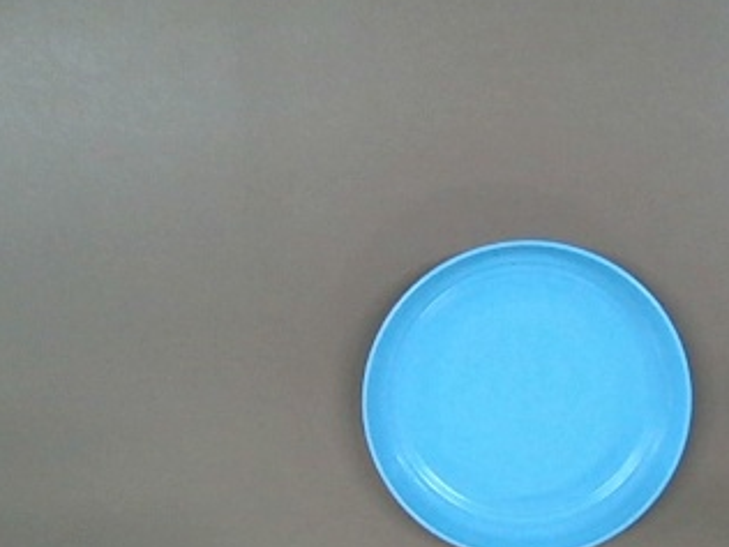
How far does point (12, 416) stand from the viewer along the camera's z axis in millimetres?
598

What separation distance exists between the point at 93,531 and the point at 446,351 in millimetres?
262

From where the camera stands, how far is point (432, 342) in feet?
1.80

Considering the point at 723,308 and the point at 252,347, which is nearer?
the point at 723,308

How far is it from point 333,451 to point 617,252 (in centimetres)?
21.8

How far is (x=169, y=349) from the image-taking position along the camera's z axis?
22.81 inches

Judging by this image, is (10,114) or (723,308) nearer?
(723,308)

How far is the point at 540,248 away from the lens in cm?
52.8

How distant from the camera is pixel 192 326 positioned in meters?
0.58

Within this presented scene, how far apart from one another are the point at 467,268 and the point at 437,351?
55 millimetres

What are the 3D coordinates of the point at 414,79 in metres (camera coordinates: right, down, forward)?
(0.031, -0.115, 0.542)

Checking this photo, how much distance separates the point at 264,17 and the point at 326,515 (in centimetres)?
31.0

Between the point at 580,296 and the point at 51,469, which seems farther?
the point at 51,469

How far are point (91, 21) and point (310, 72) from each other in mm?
134

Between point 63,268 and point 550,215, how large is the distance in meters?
0.30

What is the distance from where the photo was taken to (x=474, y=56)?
536 mm

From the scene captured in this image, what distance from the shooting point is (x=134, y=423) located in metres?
0.59

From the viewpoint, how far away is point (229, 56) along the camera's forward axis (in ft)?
1.83

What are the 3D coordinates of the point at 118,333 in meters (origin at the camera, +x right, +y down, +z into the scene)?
(-0.152, 0.039, 0.583)

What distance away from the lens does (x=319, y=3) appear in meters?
0.55

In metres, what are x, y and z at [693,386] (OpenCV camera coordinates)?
(0.205, 0.070, 0.535)
